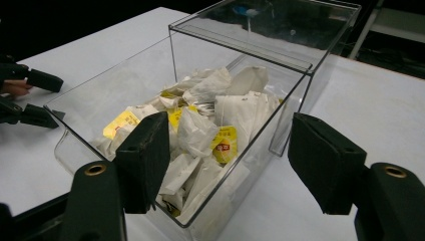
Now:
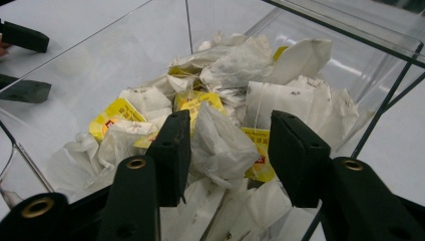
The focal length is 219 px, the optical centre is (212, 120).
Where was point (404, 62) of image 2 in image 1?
[302, 75]
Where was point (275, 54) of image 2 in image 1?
[233, 79]
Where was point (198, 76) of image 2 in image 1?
[181, 96]
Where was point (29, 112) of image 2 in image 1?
[45, 135]
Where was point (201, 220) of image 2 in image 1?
[185, 174]
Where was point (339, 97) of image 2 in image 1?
[272, 100]
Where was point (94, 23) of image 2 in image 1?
[98, 69]
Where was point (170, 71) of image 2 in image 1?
[162, 94]
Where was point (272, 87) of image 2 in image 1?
[230, 98]
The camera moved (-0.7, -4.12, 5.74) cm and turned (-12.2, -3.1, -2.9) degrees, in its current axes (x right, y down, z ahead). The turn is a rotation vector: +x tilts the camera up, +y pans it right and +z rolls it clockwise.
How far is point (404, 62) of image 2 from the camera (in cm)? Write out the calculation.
Same point in image 1: (302, 75)
Lens distortion: small
Without the rotation = (302, 75) rotated by (12.2, 3.1, 2.9) degrees = (327, 27)
Parallax in x = 327 - 404 = -77 px
Pixels from centre = 327 - 212 = 115 px
Depth = (focal length * move right - pixels from centre * move ahead) / parallax = (219 * (-0.7) - 115 * 5.74) / (-77) = (-153.3 - 660.1) / (-77) = -813.4 / (-77) = 10.6 cm
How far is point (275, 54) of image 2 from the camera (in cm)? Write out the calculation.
Same point in image 1: (233, 79)
Lens distortion: small
Without the rotation = (233, 79) rotated by (12.2, 3.1, 2.9) degrees = (250, 29)
Parallax in x = 250 - 275 = -25 px
Pixels from centre = 250 - 212 = 38 px
Depth = (focal length * move right - pixels from centre * move ahead) / parallax = (219 * (-0.7) - 38 * 5.74) / (-25) = (-153.3 - 218.12) / (-25) = -371.42 / (-25) = 14.9 cm
